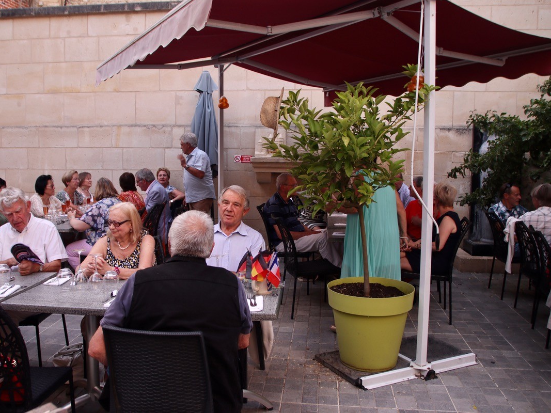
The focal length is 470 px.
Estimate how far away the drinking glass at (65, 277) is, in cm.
307.0
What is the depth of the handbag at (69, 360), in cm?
344.7
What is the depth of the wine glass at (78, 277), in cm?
295.1
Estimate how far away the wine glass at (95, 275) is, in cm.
294.1
